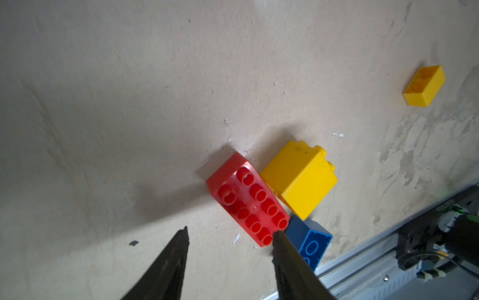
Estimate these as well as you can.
### Suppose someone pokes the small yellow brick @ <424, 85> so it slides right in the picture; does it go toward the centre or away from the centre of the frame?
away from the centre

### If this photo were flipped vertically, which side of the square yellow brick @ <298, 179> would the small yellow brick @ <424, 85> appear on, left or right?
right

### Calling sorted(objects, key=lambda o: o.y) on pixel coordinates with y pointing down, which is last, the small yellow brick @ <424, 85> or the square yellow brick @ <298, 179>?
the square yellow brick

### If the small yellow brick @ <424, 85> were perfectly sharp in this shot, would any blur on the square yellow brick @ <298, 179> come from it being behind the focus or in front of the focus?
in front of the focus

